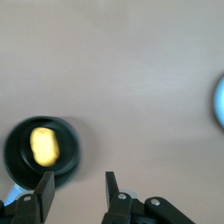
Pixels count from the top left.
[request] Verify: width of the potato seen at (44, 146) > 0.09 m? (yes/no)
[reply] No.
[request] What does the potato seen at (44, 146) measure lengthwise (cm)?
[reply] Probably 9.8 cm.
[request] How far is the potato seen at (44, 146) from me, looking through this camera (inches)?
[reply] Its depth is about 16.6 in.
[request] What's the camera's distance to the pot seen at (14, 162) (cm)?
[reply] Roughly 41.9 cm from the viewpoint.
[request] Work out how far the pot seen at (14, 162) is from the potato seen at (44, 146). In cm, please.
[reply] I'd say 7.7 cm.
